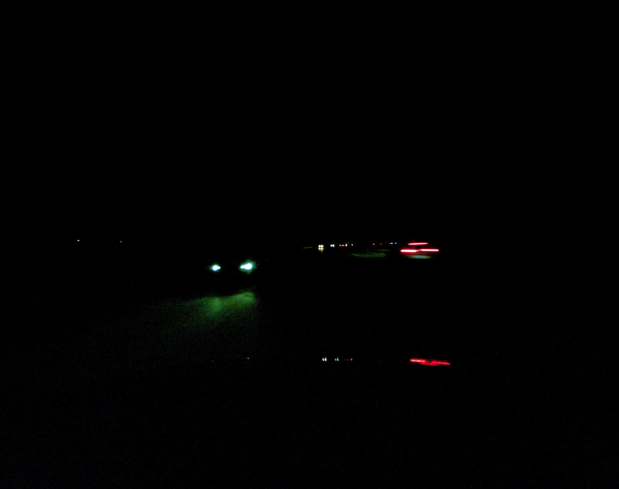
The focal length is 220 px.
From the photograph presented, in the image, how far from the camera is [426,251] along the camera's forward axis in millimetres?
11902

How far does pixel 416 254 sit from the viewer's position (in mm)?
12360

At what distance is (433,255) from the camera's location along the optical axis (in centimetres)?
1187

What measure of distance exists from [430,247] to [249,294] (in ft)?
32.8

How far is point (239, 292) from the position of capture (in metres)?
7.87

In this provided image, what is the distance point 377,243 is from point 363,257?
14.1 metres

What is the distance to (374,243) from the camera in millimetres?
33633

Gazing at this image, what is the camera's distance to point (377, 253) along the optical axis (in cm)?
2554

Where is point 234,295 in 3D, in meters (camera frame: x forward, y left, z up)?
(7.45, 2.63, -1.67)

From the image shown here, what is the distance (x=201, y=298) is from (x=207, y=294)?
0.52 metres

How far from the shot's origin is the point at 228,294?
7698 millimetres

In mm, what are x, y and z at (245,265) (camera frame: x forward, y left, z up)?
(9251, 2791, -807)

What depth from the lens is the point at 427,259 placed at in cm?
1185

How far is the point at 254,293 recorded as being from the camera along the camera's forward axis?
7578mm

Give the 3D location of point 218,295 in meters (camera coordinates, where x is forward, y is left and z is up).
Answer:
(7.64, 3.24, -1.69)
